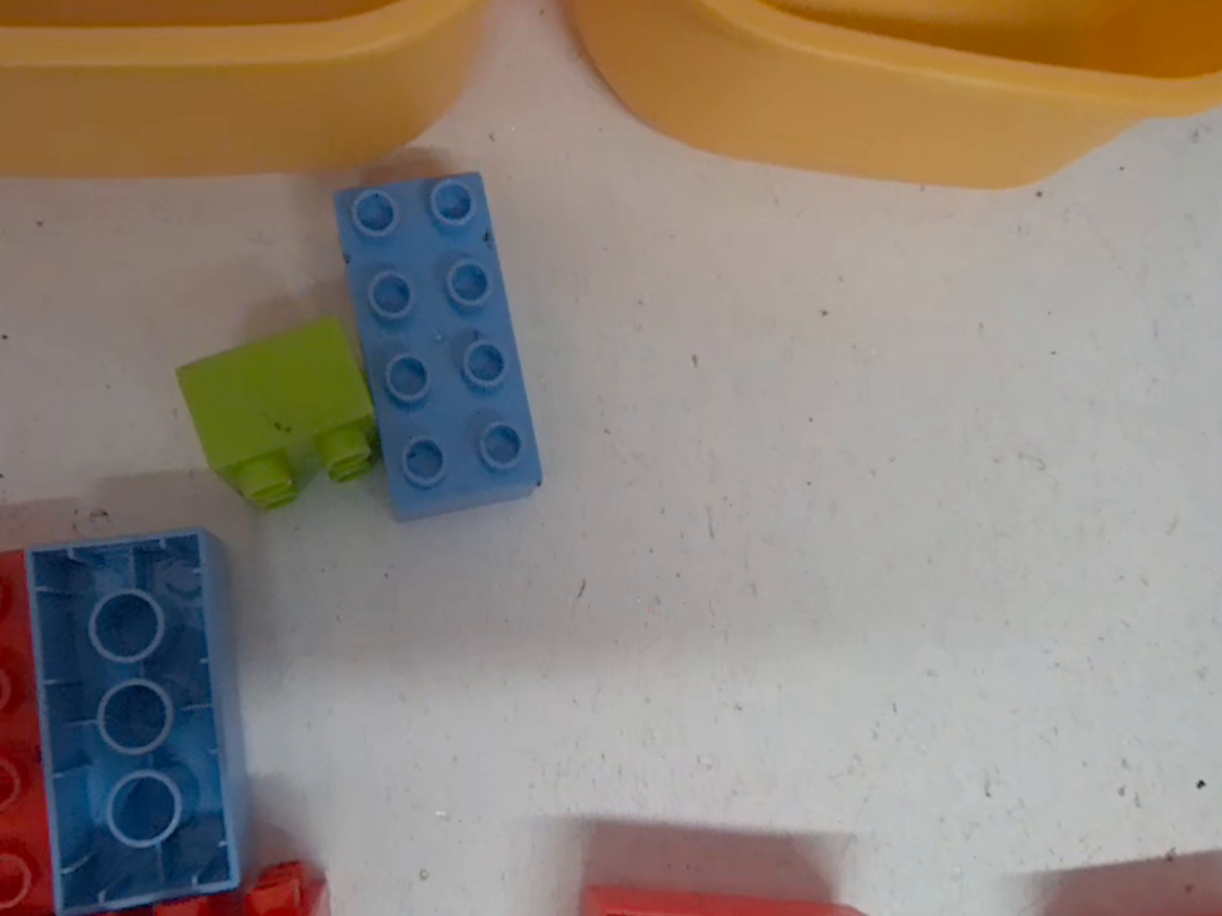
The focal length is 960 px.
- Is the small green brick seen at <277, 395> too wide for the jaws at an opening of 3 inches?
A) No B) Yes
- A)
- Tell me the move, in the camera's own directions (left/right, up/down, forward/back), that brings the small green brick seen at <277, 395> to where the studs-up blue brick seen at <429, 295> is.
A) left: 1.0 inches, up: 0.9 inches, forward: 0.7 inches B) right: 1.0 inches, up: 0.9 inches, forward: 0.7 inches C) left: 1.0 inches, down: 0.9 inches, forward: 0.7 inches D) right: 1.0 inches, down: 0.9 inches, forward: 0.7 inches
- B)
